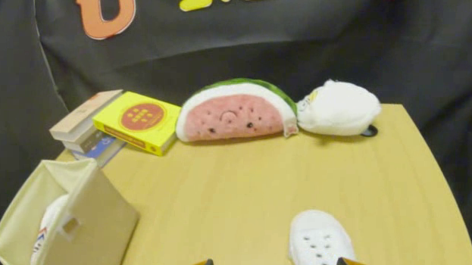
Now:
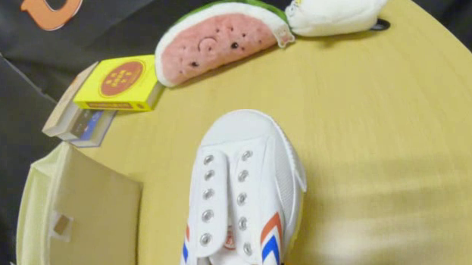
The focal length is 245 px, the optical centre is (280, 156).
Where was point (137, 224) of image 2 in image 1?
[125, 247]
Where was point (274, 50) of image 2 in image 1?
[279, 137]
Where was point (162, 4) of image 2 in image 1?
[197, 61]
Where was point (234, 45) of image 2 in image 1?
[249, 125]
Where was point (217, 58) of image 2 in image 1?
[232, 132]
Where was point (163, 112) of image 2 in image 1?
[171, 161]
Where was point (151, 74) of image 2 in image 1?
[171, 124]
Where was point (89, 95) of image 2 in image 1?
[109, 119]
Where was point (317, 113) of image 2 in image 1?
[300, 197]
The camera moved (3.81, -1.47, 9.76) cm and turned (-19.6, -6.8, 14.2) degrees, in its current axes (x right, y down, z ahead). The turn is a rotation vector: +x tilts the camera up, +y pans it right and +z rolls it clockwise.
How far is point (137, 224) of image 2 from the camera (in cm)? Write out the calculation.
In image 1: (125, 247)
Lens distortion: too large to triangulate
Depth by eye ≈ 34.5 cm
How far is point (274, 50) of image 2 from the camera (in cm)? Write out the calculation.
In image 1: (279, 137)
Lens distortion: too large to triangulate
Depth by eye ≈ 45.7 cm
